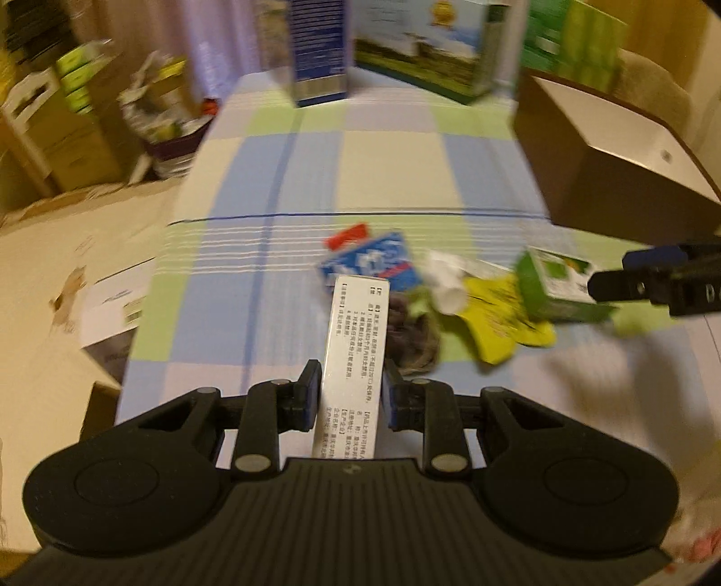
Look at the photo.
Query: Range to the checked worktop near (388, 171)? Use cm. Round it.
Result: 40
Query: between point (311, 269) and point (360, 312) which is further from camera
Result: point (311, 269)
Query: Under 100 cm from the camera, point (316, 123)?
Result: yep
Query: Please tell me the depth of point (276, 84) as seen from the camera. Use cm. Round it.
Result: 56
